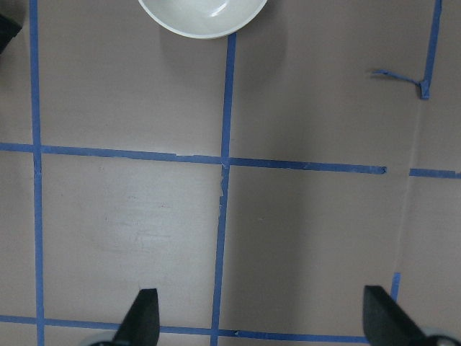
> In which direction and by how much should the end effector translate sideways to align with the bowl at column 201, row 15? Tell me briefly.
Approximately 2.0 in left.
